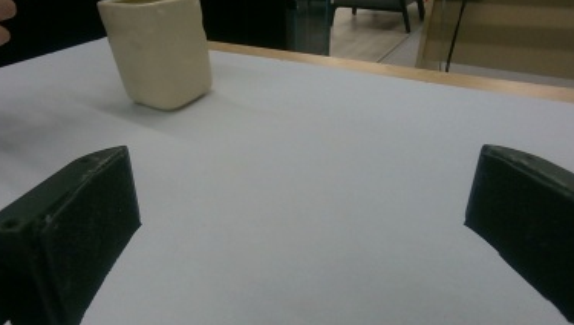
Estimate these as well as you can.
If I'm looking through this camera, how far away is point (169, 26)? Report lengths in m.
0.315 meters.
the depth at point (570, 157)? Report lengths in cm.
25.8 centimeters.
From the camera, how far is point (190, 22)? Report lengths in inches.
13.2 inches.
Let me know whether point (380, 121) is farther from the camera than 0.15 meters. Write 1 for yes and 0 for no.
1
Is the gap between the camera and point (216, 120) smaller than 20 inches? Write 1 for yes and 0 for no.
1
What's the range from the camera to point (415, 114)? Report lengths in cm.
33.0 centimeters.
